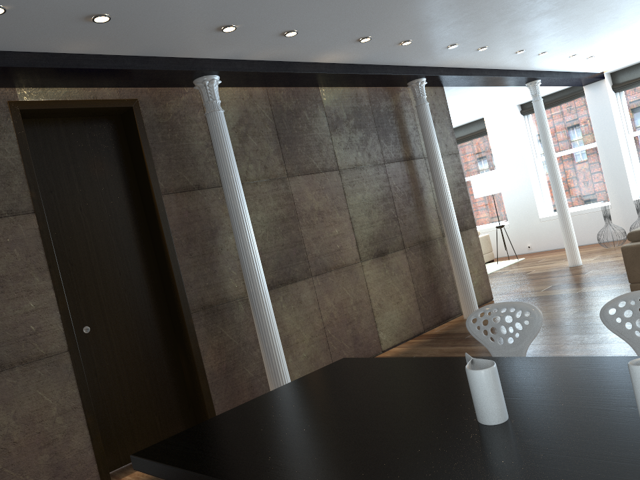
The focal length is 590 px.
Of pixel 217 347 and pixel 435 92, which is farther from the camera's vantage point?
pixel 435 92

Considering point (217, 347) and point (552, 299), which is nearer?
point (217, 347)

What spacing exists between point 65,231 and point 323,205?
8.21ft

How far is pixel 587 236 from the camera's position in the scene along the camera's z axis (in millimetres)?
11126

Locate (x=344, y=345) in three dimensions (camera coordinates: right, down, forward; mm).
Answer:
(251, 1063, 5920)

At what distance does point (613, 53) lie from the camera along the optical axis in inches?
345

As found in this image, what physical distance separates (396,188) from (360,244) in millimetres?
963

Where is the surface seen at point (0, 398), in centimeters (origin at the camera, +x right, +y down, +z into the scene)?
(-208, 103, 385)

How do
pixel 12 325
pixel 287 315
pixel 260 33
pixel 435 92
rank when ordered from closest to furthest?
pixel 12 325, pixel 260 33, pixel 287 315, pixel 435 92

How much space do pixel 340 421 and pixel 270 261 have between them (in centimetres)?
347

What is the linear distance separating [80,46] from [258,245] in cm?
222

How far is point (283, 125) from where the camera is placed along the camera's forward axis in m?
5.83

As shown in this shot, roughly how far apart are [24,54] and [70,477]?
286 cm

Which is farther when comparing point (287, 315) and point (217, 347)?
point (287, 315)

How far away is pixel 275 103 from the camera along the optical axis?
5797 mm

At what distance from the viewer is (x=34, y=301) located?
4082 millimetres

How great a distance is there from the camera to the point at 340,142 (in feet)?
20.7

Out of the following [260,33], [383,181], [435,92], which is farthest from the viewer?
[435,92]

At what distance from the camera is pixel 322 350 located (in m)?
5.72

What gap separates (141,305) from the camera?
4825 mm

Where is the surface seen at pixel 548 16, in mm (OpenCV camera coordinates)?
(2327, -2269, 5974)

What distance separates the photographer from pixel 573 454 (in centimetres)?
141

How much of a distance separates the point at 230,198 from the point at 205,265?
24.0 inches
